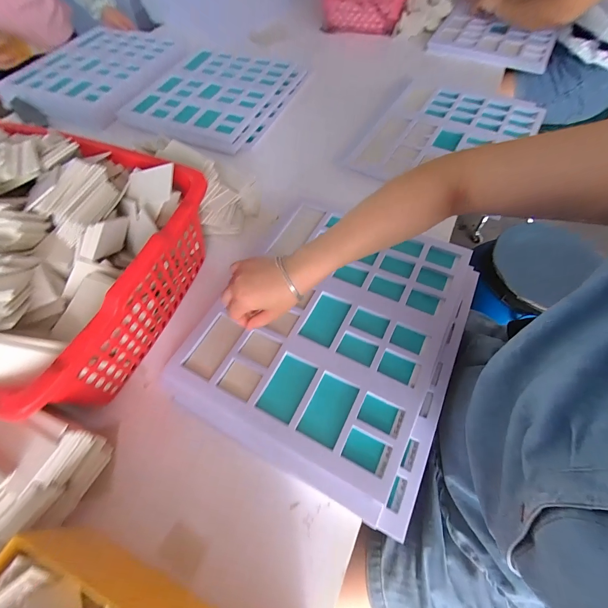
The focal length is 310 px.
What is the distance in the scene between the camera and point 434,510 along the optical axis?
0.417 metres

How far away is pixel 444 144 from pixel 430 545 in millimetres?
769

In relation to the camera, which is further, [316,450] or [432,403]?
[432,403]

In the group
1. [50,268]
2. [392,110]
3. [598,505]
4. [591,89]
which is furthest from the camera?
[591,89]

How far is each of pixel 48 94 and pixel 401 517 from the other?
117.8 cm

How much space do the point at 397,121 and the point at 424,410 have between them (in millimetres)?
670

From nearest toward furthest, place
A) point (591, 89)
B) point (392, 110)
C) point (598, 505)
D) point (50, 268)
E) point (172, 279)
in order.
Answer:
point (598, 505), point (50, 268), point (172, 279), point (392, 110), point (591, 89)

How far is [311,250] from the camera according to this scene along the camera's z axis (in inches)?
14.87

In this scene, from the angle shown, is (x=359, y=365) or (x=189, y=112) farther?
(x=189, y=112)

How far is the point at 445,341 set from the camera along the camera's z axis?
1.581 feet

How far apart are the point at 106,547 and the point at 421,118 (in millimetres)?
1000

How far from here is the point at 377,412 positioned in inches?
16.74

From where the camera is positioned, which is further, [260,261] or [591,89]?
[591,89]

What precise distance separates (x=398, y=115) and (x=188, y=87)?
0.571m

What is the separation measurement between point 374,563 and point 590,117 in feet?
4.502

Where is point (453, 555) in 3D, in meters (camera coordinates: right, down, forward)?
(0.186, 0.313, 0.389)

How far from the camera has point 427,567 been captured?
1.261ft

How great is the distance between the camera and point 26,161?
0.420 m

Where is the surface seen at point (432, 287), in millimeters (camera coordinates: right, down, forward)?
(213, -27, 516)

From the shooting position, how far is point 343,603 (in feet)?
1.347

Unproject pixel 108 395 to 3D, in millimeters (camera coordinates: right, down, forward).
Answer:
(-285, 132, 455)

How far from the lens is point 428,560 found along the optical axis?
1.269 ft

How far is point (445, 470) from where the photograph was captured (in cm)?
41.1
